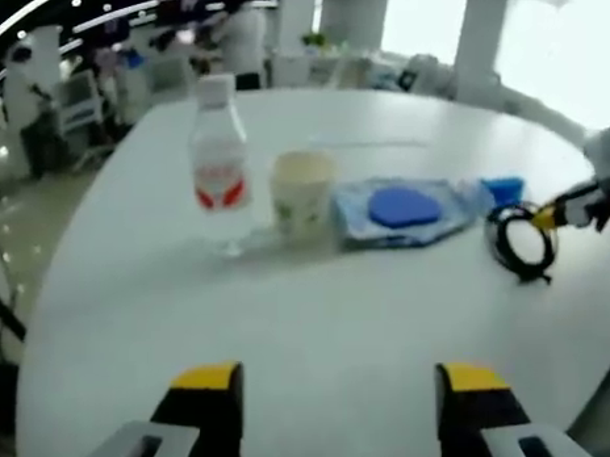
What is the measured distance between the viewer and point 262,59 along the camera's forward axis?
2.207 meters

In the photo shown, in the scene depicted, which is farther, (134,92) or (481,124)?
(134,92)

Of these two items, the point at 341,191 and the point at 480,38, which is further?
the point at 480,38

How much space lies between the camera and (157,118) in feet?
2.341

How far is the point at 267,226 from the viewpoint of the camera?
12.69 inches

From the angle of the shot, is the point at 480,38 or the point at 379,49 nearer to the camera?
the point at 480,38

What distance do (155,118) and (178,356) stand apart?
2.503 ft

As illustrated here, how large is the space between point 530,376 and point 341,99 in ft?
3.020

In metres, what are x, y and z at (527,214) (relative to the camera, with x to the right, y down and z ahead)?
(0.303, -0.026, 0.295)

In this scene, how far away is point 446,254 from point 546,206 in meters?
0.169

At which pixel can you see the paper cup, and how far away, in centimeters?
(301, 195), 26.1 centimeters

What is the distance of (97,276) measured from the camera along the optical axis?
0.250m

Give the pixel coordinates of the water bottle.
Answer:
(217, 160)

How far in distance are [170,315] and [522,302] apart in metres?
0.362

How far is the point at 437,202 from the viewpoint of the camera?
35.6 centimetres

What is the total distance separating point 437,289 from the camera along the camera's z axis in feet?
0.824

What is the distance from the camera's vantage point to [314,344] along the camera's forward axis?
207 mm

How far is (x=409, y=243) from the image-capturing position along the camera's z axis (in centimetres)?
30.0

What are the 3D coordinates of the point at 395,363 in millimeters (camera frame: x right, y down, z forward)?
(69, 105, 192)
